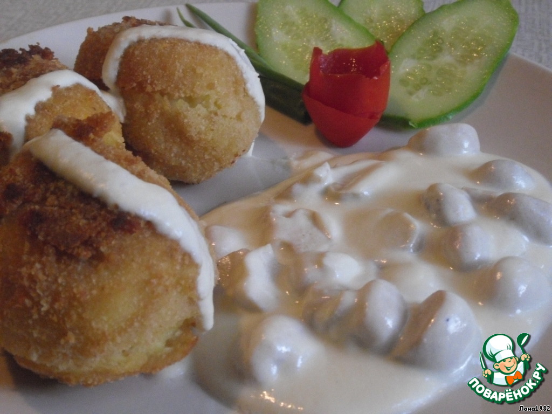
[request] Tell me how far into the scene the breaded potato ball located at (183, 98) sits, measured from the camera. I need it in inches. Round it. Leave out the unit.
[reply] 10
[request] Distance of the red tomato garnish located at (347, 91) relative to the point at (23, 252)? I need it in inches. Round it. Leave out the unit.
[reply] 5
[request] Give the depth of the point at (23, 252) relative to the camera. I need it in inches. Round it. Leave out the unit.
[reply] 8
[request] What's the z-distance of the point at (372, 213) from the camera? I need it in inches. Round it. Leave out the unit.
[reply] 10
